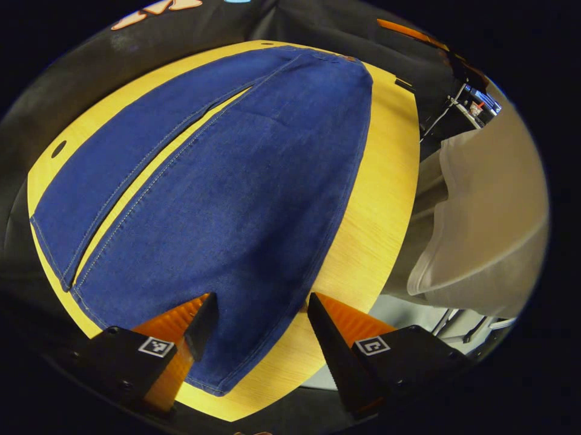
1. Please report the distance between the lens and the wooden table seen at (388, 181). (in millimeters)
193 millimeters.
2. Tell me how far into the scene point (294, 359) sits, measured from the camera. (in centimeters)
12 centimeters.
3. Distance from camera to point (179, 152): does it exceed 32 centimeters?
Nope.
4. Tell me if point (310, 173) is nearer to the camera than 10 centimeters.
Nope.
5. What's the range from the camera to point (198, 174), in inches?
6 inches.
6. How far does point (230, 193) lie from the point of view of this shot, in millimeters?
156 millimeters.
